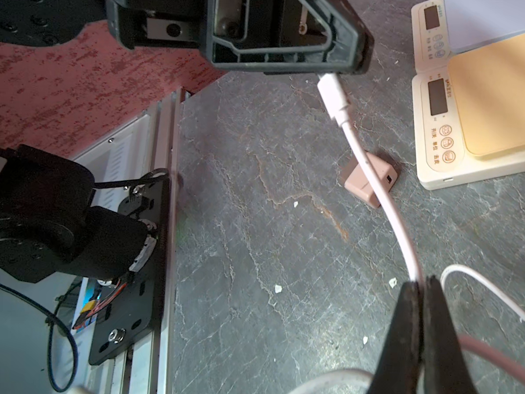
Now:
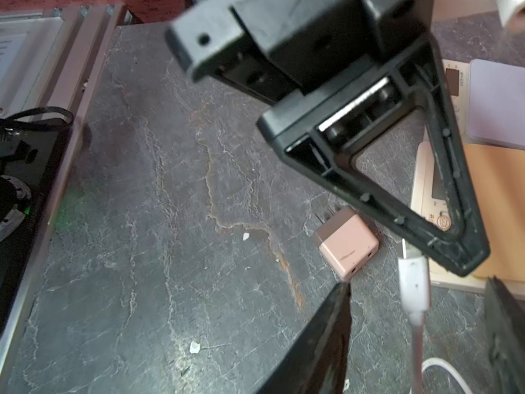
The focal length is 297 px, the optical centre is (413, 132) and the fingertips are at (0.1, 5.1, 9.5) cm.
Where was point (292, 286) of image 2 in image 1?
[337, 226]
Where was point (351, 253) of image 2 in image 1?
[370, 180]
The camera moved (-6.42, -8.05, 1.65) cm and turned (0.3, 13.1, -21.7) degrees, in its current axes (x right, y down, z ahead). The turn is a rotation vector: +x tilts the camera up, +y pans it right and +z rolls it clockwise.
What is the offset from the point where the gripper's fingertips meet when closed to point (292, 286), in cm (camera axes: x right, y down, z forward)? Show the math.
In image 1: (337, 226)
Lens distortion: small
Without the rotation = (337, 226) rotated by (-0.3, -13.1, 21.7) degrees = (226, 186)
Shift in y = 186 - 286 = -100 px
Pixels from centre = 186 - 132 = 54 px
Depth = (focal length * move down - pixels from centre * move ahead) / shift = (297 * (-8.05) - 54 * 1.65) / (-100) = (-2390.85 - 89.1) / (-100) = -2479.95 / (-100) = 24.8 cm
Right of the camera ≈ -10.1 cm
Down from the camera ≈ 12.0 cm
Offset = (right, down, depth) - fingertips = (-10.1, 12.0, 24.8) - (0.1, 5.1, 9.5) = (-10.2, 6.9, 15.3) cm
Between the fingers? no
